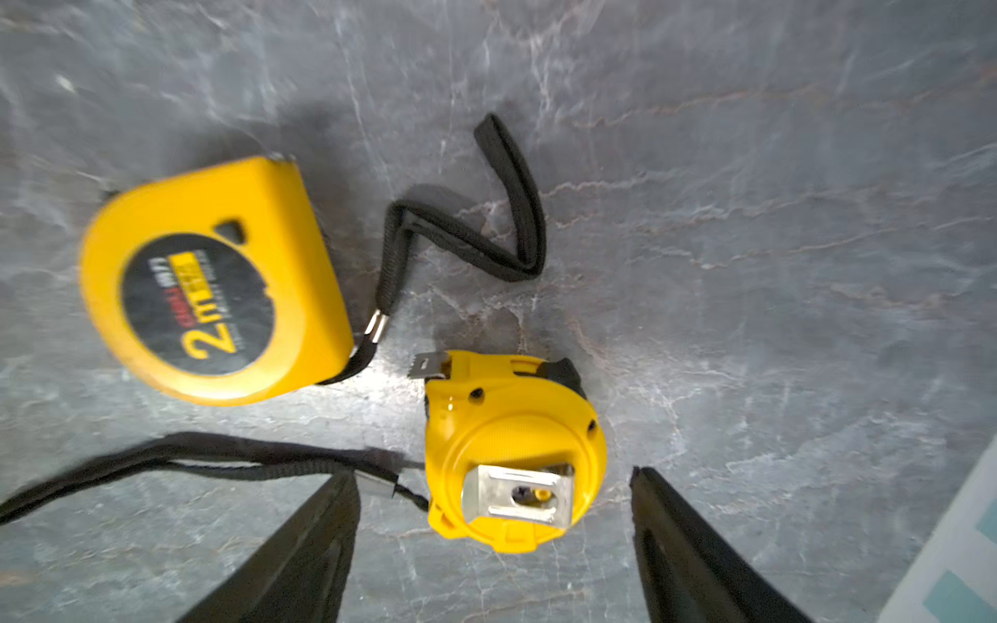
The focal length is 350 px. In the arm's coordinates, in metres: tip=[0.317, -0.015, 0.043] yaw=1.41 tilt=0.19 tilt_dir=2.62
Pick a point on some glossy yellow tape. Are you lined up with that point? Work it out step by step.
Glossy yellow tape: at (513, 431)
Where the gripper would land: (491, 474)
Error right in the picture ~ 0.006 m
Error up in the picture ~ 0.012 m
Picture right, in the arm's axes = (cos(yaw), sin(yaw)) = (cos(1.41), sin(1.41)) = (0.160, 0.987)
Picture up, in the arm's axes = (-sin(yaw), cos(yaw)) = (-0.987, 0.160)
Move = error right * picture right + error up * picture up = 0.006 * (0.160, 0.987) + 0.012 * (-0.987, 0.160) = (-0.011, 0.008) m
Target = tip + move = (0.317, -0.015) + (-0.011, 0.008) = (0.306, -0.007) m
Length of the move = sqrt((-0.011)**2 + 0.008**2) = 0.014 m
Lined up (within 0.02 m)? 0.014 < 0.02, so yes
